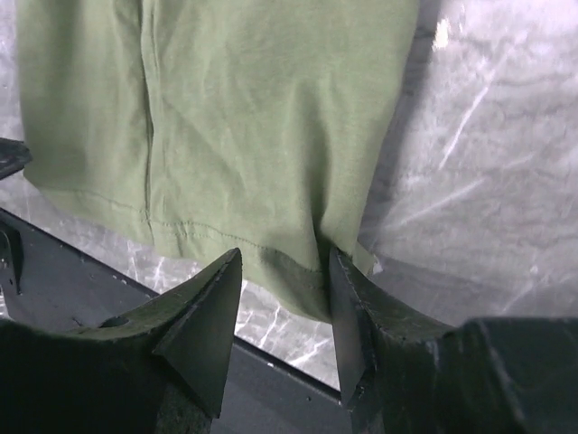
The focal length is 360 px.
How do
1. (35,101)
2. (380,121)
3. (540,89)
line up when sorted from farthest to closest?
(35,101) → (380,121) → (540,89)

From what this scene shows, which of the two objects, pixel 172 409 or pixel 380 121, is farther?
pixel 380 121

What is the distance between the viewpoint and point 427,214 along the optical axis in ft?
0.445

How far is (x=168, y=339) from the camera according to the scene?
0.068 m

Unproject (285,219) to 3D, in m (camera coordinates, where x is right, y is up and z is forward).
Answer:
(-0.005, -0.002, 0.155)

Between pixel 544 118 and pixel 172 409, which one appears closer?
pixel 172 409

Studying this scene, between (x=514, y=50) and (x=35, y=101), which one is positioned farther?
(x=35, y=101)

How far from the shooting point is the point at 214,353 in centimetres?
10.4

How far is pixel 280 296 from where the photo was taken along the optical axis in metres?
0.164

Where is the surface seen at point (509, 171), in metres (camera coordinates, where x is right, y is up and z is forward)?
(0.072, 0.015, 0.118)

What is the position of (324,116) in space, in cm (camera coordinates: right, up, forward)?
(1.1, 4.0, 14.2)

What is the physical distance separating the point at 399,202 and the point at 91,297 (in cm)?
26.7

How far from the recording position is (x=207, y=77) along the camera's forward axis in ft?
0.556

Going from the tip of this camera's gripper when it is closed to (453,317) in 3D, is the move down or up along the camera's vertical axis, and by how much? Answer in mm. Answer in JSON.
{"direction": "down", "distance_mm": 22}

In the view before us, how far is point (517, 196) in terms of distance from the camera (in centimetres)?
11.9

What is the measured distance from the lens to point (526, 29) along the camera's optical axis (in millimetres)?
107

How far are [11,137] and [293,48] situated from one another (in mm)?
290

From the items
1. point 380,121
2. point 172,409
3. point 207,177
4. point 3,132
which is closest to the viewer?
point 172,409

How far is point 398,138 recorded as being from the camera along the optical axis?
0.135m

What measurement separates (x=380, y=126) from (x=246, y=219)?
3.00 inches

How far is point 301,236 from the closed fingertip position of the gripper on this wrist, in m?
0.012

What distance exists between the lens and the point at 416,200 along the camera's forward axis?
0.137 metres

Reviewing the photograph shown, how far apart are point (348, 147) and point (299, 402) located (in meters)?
0.141

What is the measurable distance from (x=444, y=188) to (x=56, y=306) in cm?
35.3

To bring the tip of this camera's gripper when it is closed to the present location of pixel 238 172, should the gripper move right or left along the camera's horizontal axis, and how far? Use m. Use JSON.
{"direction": "left", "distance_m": 0.022}

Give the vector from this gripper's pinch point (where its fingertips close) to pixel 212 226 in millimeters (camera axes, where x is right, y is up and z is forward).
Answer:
(-38, 13, 36)

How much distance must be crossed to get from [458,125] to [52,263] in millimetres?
340
